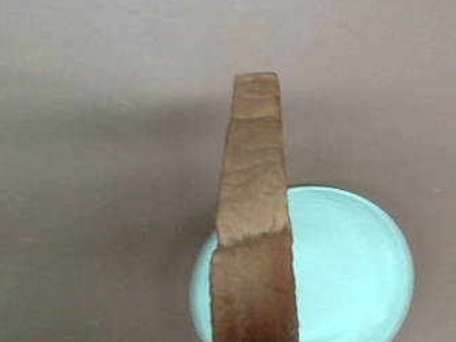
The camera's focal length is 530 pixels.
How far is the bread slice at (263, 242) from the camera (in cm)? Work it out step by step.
Physical span ≈ 1.6 cm
Edges: (217, 246), (291, 240)
Apparent span = sqrt((291 - 217)^2 + (246 - 240)^2) = 74 px
Distance from the camera = focal length * physical span / apparent span = 530 * 1.6 / 74 = 11.5 cm
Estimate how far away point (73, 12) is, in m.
0.414
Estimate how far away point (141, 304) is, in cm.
48.1
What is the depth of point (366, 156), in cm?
48.9
